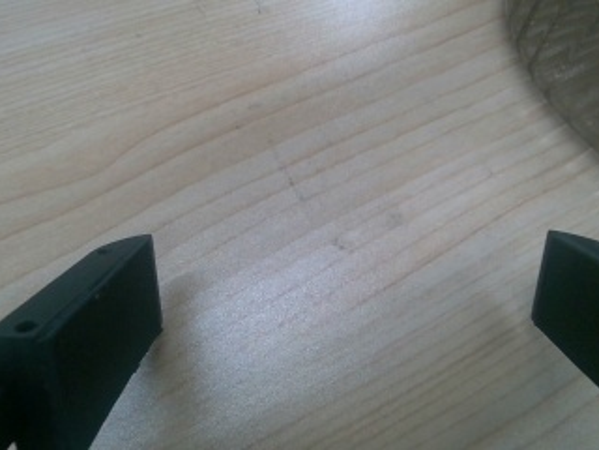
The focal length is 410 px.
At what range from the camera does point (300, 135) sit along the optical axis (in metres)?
0.127

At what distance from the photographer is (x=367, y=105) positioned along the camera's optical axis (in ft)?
0.434

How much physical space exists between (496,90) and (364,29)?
5.1 centimetres

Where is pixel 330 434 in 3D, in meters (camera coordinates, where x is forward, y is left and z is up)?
(0.094, -0.007, -0.049)

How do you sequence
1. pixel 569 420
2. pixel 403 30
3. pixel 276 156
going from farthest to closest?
pixel 403 30, pixel 276 156, pixel 569 420

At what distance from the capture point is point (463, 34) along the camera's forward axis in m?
0.146

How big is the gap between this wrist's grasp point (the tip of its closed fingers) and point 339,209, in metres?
0.013

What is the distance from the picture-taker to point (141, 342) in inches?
3.17

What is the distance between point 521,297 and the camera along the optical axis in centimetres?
10.7

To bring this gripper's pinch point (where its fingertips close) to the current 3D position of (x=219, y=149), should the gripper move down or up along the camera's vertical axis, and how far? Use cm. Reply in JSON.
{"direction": "up", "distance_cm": 3.1}

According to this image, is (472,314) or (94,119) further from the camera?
(94,119)

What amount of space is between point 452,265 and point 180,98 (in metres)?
0.098

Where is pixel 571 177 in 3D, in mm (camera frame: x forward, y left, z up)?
(122, -83, 15)

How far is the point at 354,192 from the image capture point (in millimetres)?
120

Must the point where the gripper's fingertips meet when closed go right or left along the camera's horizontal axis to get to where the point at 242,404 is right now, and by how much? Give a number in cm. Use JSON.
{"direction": "left", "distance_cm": 2.4}

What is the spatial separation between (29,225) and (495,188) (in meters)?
0.135

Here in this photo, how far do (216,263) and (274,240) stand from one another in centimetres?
1.7

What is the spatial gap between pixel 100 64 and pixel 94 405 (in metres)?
0.115

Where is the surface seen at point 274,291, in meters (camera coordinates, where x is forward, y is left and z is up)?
(0.108, 0.007, -0.018)

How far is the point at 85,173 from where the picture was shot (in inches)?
4.76

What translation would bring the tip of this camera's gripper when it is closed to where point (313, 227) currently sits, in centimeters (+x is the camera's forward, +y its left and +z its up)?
(0.2, 0.7, 0.7)

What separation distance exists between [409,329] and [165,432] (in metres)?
0.064

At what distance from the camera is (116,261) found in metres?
0.074

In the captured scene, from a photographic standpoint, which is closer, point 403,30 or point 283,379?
point 283,379

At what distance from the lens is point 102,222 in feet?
0.377

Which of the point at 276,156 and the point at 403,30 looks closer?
the point at 276,156

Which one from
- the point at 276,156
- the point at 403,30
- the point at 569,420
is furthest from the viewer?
the point at 403,30
